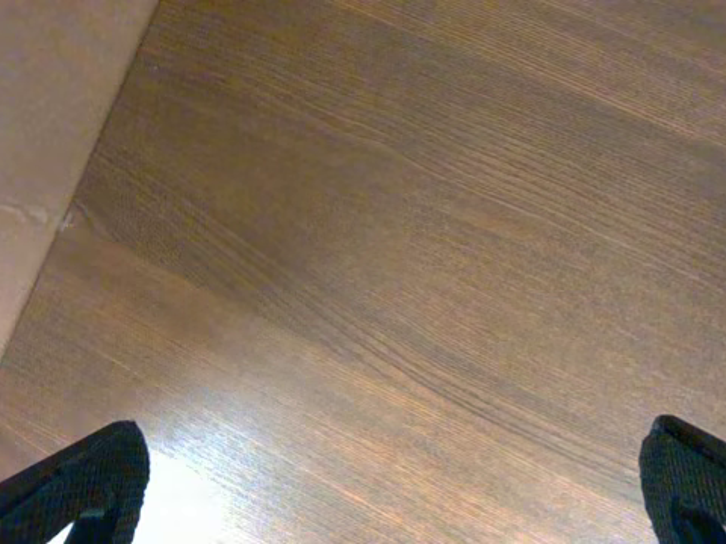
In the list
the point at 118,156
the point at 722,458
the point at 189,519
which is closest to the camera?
the point at 722,458

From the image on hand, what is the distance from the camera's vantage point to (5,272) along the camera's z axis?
473 millimetres

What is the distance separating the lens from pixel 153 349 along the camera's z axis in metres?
0.46

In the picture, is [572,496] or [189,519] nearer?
[572,496]

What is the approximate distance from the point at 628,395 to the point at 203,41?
48.4 cm

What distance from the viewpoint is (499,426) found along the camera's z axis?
1.254ft

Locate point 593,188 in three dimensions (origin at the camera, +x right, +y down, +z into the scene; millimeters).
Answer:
(184, -67, 376)

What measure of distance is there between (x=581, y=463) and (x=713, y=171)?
0.813 ft

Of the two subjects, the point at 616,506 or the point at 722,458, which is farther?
the point at 616,506

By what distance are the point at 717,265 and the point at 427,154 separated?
24.3cm

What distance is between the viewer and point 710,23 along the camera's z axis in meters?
0.36

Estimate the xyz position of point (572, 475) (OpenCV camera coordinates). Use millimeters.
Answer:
(162, 158, 366)

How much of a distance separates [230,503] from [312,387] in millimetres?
126

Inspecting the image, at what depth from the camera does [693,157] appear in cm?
35.9

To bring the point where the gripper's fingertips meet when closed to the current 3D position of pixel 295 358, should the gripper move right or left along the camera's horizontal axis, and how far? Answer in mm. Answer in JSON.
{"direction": "left", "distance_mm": 64}

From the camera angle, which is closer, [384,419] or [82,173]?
[384,419]

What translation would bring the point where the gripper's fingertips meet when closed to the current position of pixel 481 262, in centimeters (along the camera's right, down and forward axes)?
(9.0, -4.2, 30.0)

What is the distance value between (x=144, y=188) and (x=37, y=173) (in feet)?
0.29

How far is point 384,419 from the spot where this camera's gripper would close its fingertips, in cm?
32.3

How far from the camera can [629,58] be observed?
37.6cm

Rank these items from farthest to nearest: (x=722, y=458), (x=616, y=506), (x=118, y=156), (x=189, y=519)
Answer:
(x=118, y=156) → (x=189, y=519) → (x=616, y=506) → (x=722, y=458)

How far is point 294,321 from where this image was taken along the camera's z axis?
0.43m

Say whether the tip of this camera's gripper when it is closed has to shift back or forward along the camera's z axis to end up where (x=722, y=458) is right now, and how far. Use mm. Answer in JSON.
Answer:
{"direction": "back", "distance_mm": 24}

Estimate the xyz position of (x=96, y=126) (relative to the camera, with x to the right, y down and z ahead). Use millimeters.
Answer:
(-254, -140, 490)

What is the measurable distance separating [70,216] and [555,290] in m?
0.46

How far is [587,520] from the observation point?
36.1 centimetres

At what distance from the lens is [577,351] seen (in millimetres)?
371
